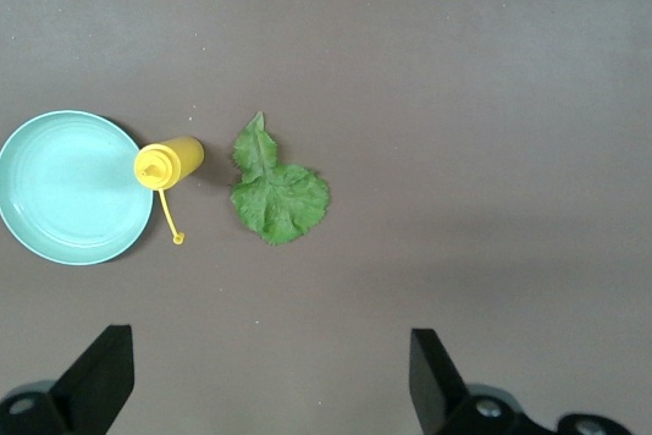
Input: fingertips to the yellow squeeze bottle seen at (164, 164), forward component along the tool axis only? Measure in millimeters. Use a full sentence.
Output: Measured along the approach axis, the fingertips are short of the yellow squeeze bottle seen at (164, 164) by 307 mm.
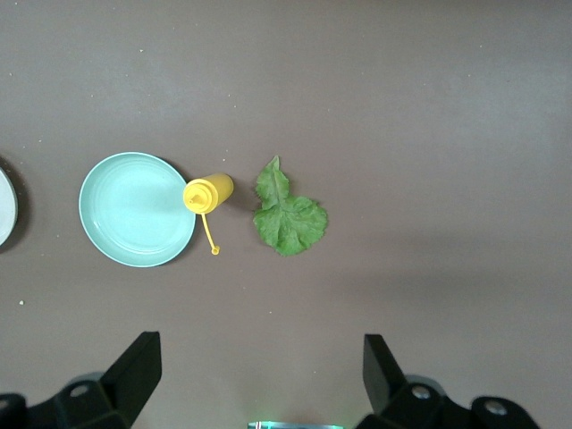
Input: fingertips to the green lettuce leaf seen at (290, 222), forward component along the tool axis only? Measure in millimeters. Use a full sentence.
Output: Measured along the approach axis, the fingertips are short of the green lettuce leaf seen at (290, 222) by 438 mm.
